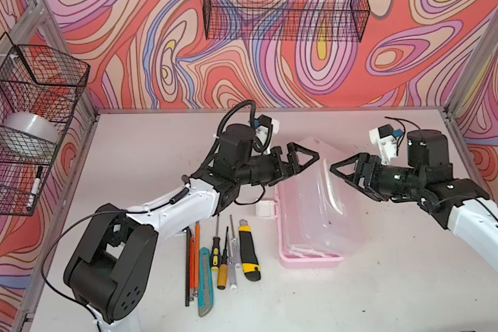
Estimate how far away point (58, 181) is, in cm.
108.0
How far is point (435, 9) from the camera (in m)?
1.025
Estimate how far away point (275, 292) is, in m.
0.863
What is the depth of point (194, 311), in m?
0.836
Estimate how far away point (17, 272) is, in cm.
88.9
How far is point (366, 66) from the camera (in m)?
1.170
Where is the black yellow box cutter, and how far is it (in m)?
(252, 268), 0.887 m
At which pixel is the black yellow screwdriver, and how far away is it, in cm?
(215, 255), 89.7 cm
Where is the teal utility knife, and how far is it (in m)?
(205, 299), 0.839 m
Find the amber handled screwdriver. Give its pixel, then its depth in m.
(222, 277), 0.866 m
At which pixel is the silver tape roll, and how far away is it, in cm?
(35, 123), 75.1 cm
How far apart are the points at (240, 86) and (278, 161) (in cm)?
52.0
